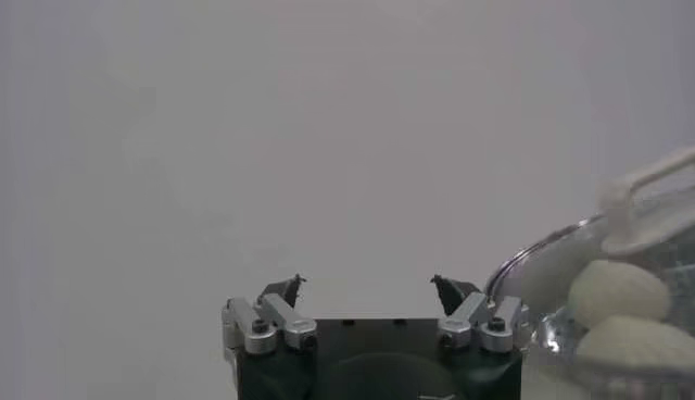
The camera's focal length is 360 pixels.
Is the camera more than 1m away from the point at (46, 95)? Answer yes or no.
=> No
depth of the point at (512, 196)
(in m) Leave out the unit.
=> 0.590
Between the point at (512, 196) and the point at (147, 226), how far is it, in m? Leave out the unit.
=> 0.564
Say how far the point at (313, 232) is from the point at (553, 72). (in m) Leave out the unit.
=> 0.460
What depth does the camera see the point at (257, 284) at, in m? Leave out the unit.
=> 0.535
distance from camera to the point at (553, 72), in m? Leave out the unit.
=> 0.571
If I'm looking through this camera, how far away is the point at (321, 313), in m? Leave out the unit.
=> 0.553
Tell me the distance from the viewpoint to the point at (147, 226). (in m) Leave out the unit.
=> 0.505
